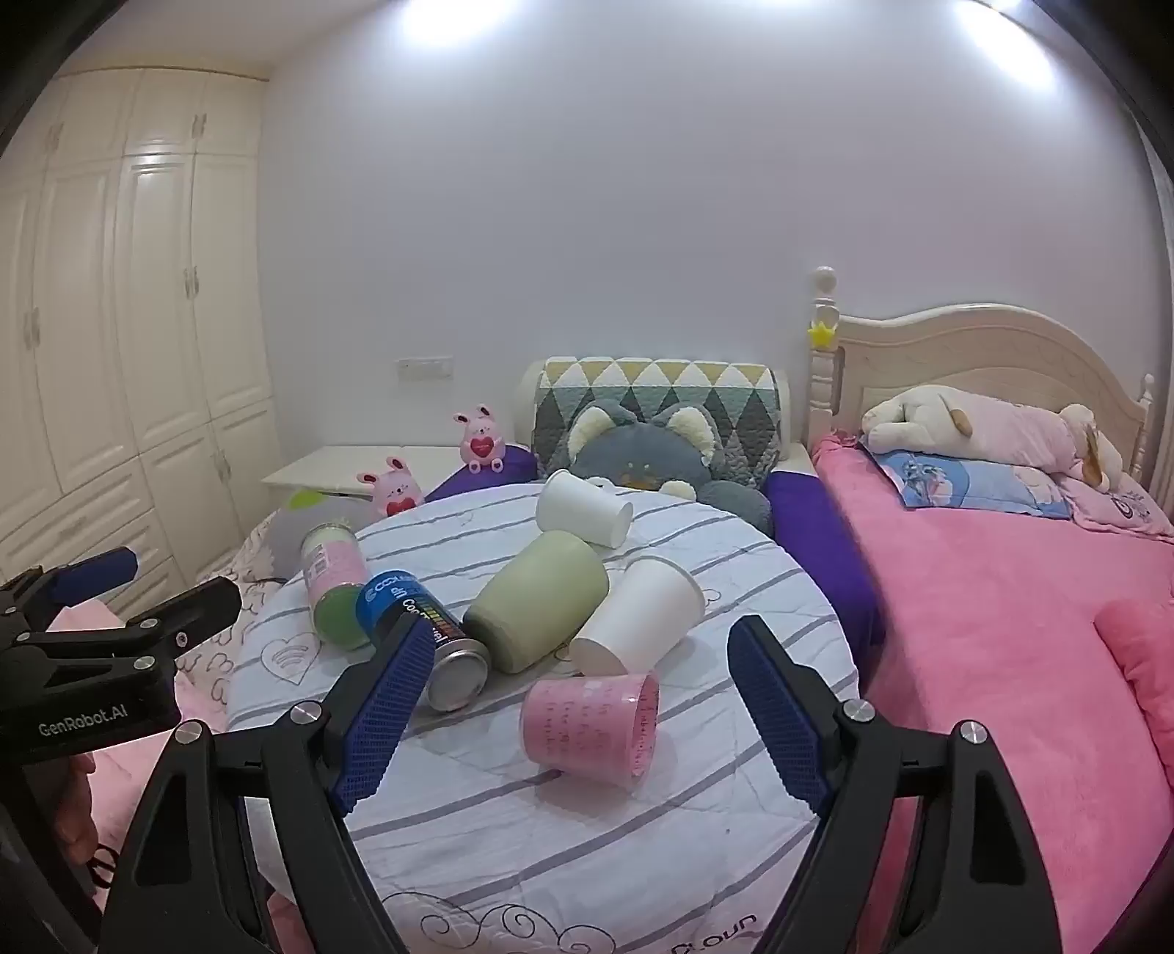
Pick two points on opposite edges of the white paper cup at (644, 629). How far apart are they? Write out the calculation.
Actual size: about 5.8 cm
Edge pixels: (604, 600), (671, 649)
Size in the image = sqrt((671 - 604)^2 + (649 - 600)^2) = 83 px
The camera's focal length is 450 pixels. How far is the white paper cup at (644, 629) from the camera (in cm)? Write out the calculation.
Distance = focal length * actual size / size in the image = 450 * 5.8 / 83 = 31.4 cm
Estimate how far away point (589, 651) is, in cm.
28.4
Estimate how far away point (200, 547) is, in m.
1.42
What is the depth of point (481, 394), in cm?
147.4
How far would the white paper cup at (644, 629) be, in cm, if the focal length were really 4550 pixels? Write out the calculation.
Distance = focal length * actual size / size in the image = 4550 * 5.8 / 83 = 318.0 cm
